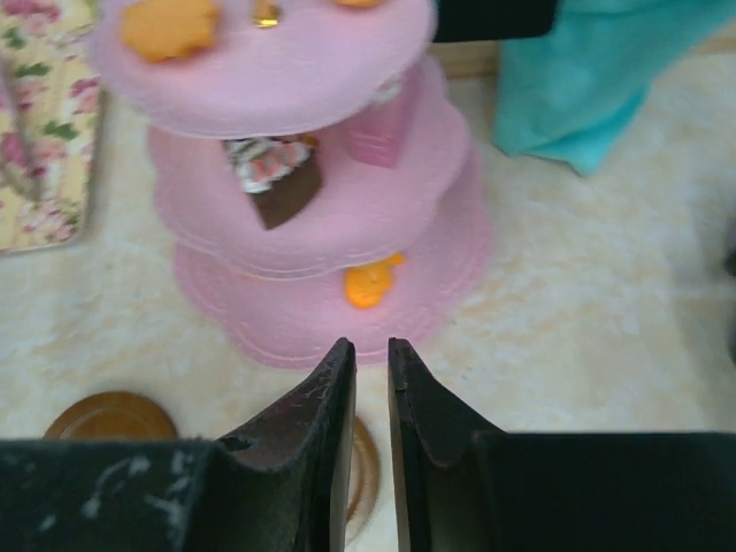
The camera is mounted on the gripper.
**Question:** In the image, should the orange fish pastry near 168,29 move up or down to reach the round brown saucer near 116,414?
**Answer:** down

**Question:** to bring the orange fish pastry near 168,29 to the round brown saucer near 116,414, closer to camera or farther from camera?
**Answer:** farther

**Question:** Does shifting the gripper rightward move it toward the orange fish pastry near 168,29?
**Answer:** No.

